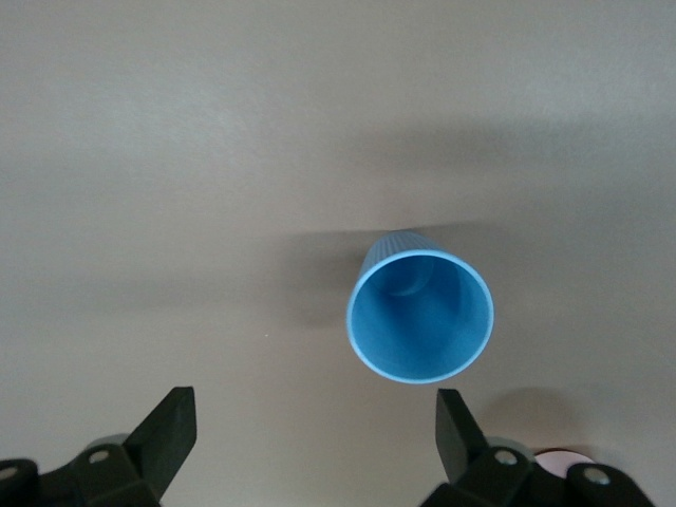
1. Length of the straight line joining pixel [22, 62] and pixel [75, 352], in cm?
23.1
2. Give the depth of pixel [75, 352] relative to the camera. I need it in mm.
356
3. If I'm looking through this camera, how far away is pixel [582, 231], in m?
0.324
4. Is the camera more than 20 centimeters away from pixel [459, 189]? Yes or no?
Yes.
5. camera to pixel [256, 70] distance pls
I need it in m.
0.289
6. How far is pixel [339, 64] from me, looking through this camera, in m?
0.288
